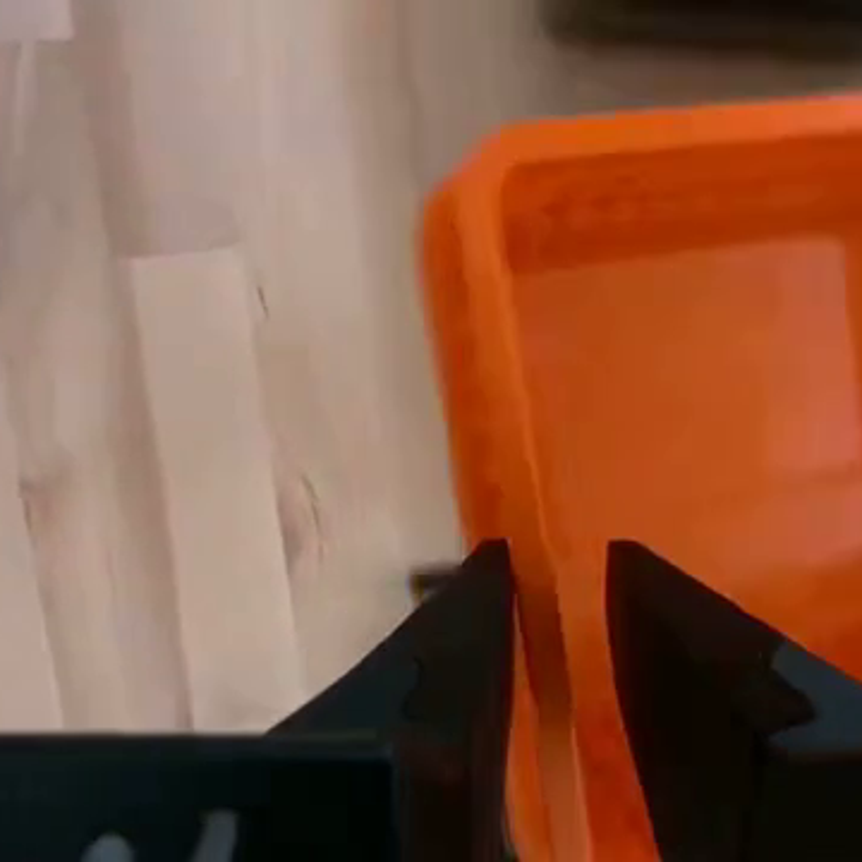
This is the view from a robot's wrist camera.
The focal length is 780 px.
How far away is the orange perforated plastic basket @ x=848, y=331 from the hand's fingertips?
4.4 inches.
